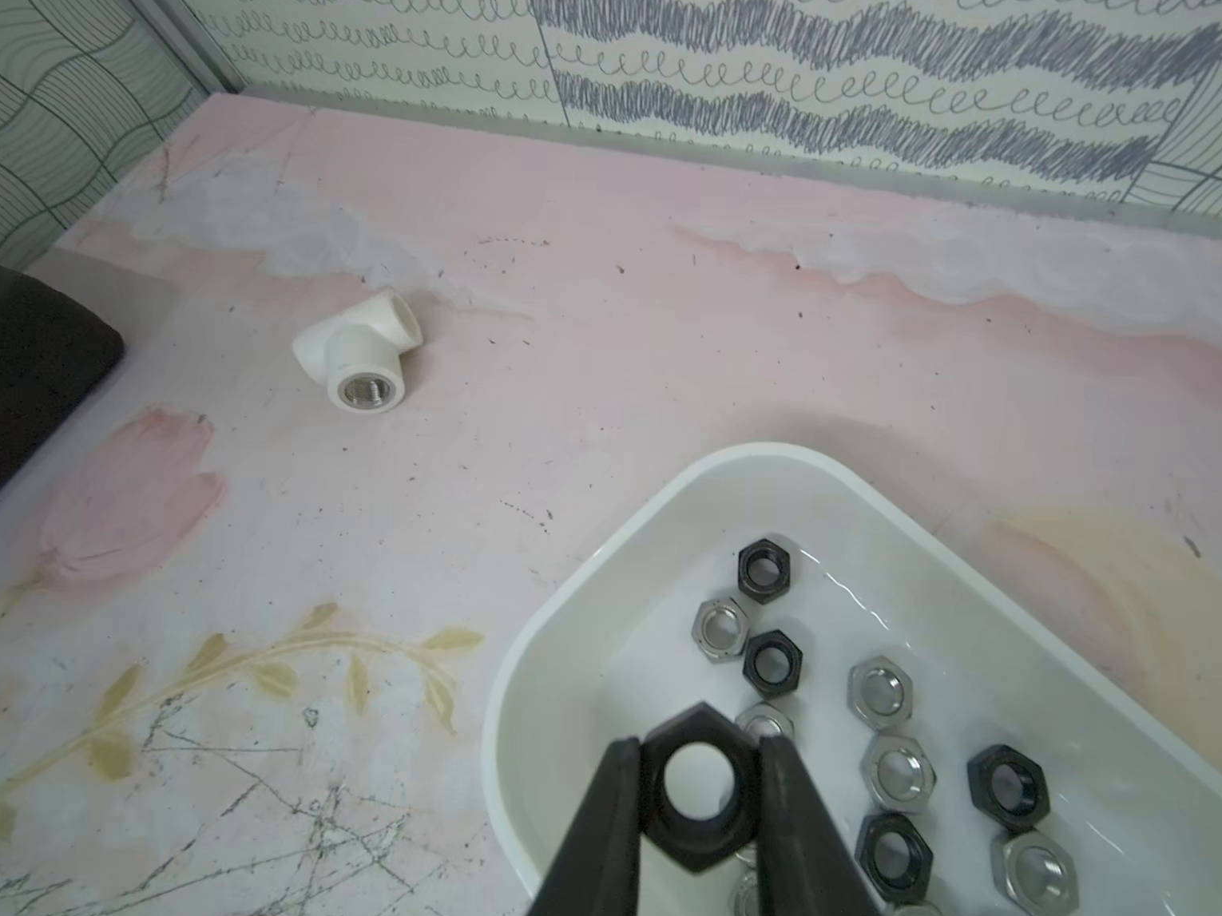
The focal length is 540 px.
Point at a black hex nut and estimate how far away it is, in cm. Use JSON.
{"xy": [1033, 805], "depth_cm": 19.8}
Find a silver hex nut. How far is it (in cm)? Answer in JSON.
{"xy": [719, 628], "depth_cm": 24.5}
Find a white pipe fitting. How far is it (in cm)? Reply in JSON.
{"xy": [351, 349], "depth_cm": 31.0}
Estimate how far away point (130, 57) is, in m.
0.50
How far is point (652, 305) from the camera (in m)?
0.34
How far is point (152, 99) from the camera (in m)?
0.52
